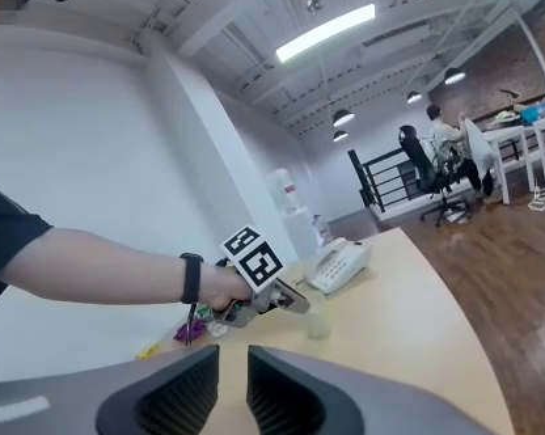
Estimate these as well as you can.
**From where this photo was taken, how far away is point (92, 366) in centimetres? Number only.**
39.4

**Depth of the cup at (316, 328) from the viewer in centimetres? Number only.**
38.7

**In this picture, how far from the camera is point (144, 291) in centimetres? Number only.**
22.2

